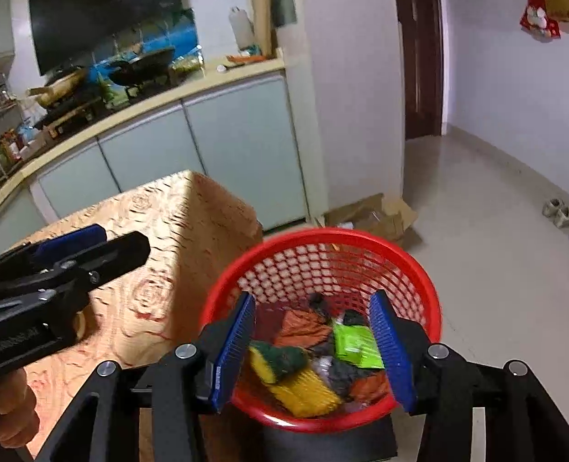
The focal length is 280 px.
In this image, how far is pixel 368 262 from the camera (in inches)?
11.38

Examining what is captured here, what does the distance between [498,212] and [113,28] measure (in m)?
2.18

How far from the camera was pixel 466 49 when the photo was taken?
4.390 feet

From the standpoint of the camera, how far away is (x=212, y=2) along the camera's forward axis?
105.1 centimetres

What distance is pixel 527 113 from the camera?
110.2 centimetres

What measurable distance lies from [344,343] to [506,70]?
6.261ft

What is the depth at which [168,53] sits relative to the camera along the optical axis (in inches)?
36.79

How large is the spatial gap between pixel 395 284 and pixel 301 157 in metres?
0.91

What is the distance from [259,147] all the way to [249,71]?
0.986ft

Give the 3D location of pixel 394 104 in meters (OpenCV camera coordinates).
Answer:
(0.351, -0.417, 0.804)

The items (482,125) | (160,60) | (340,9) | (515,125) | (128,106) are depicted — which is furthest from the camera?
(482,125)

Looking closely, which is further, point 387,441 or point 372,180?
point 372,180

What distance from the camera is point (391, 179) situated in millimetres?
987

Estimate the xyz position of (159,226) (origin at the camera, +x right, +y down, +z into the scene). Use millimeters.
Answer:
(-173, -5, 360)

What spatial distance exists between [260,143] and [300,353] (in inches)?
35.76

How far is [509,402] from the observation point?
46 millimetres

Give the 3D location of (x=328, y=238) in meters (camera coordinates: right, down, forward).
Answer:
(0.046, 0.008, 0.299)

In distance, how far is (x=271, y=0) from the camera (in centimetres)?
74.9

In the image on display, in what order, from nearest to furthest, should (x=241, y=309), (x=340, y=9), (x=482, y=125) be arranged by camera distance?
1. (x=241, y=309)
2. (x=340, y=9)
3. (x=482, y=125)

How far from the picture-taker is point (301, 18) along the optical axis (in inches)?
23.56

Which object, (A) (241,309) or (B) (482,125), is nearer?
(A) (241,309)

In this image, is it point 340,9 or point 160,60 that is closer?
point 340,9

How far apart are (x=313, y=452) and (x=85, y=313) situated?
1.046ft
